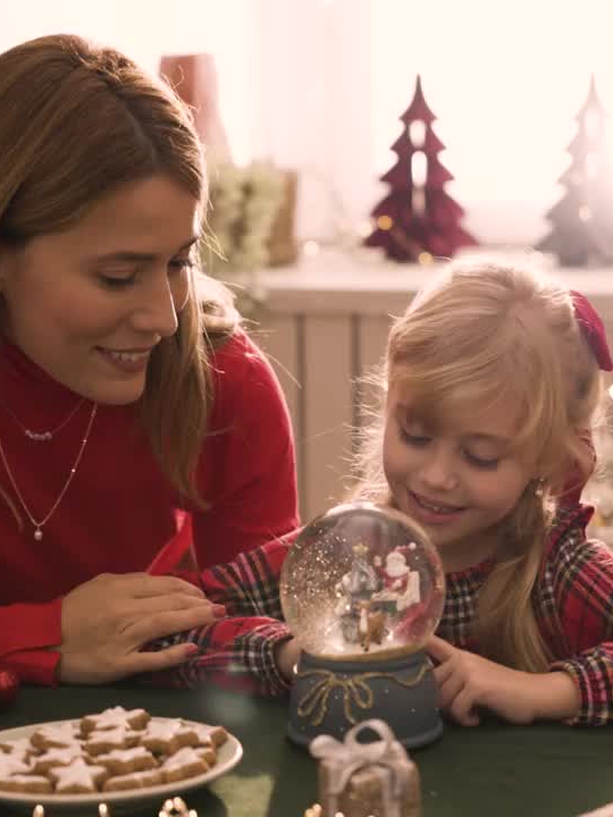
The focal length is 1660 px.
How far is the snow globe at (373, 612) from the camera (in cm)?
137.7
